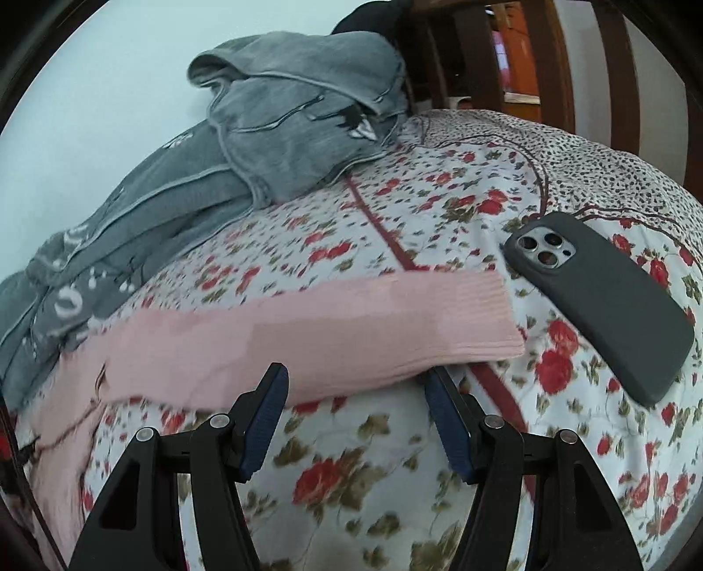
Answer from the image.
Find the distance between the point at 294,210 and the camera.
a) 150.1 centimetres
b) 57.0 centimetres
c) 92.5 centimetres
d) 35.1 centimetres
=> d)
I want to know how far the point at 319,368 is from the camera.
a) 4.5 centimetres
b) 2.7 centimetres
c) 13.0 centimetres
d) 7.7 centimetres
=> c)
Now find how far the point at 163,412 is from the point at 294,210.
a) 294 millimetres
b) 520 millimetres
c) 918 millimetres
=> a)
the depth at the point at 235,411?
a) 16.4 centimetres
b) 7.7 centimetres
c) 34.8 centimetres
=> b)
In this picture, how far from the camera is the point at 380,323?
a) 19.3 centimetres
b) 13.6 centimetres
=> b)
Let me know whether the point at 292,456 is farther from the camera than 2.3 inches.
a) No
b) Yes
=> b)
